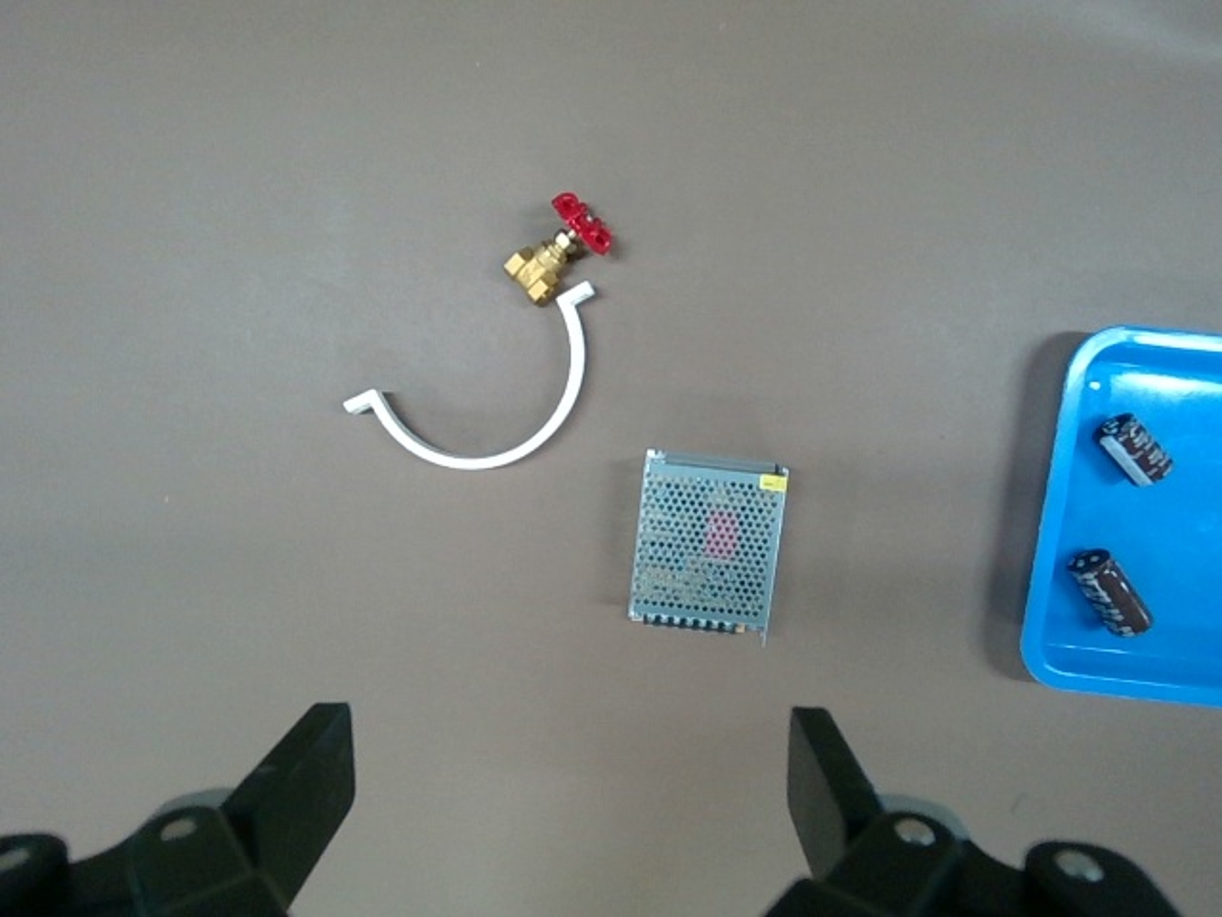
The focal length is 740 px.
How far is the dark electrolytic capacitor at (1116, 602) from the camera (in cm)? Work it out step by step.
True span ~ 6.8 cm
Endpoints: (1083, 553), (1137, 634)
Span in the image = sqrt((1137 - 1083)**2 + (634 - 553)**2) = 97 px
Depth = focal length * true span / span in the image = 740 * 6.8 / 97 = 51.9 cm
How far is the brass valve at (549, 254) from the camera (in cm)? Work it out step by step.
True span ~ 6.9 cm
Endpoints: (519, 286), (589, 215)
Span in the image = sqrt((589 - 519)**2 + (286 - 215)**2) = 100 px
Depth = focal length * true span / span in the image = 740 * 6.9 / 100 = 51.1 cm
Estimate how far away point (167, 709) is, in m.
0.587
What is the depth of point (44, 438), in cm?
56.4
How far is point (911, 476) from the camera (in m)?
0.552
